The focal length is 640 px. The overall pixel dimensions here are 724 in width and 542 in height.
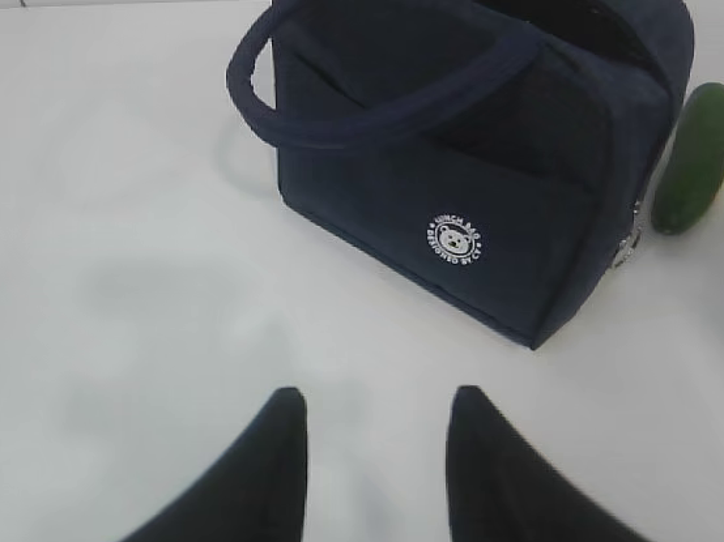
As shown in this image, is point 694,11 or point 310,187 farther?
point 694,11

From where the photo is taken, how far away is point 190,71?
0.558m

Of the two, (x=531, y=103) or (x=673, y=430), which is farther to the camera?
(x=673, y=430)

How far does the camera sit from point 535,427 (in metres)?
0.363

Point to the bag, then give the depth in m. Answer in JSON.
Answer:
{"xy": [495, 141], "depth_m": 0.303}

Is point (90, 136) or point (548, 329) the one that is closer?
point (548, 329)

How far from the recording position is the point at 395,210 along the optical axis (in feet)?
1.239

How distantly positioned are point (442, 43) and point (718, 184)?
0.249 m

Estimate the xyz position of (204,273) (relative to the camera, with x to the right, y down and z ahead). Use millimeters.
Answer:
(-105, 2, 428)

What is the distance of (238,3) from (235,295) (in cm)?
34.5

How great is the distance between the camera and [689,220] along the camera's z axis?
0.421 meters

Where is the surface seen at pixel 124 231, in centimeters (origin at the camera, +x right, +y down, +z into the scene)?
(-16.5, -2.7, 45.0)

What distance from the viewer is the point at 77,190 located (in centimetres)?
47.4

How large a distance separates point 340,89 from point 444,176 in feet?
0.273

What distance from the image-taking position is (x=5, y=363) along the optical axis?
0.388 meters

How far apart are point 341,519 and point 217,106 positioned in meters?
0.346

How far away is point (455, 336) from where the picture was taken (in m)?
0.397

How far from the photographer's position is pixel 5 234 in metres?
0.448
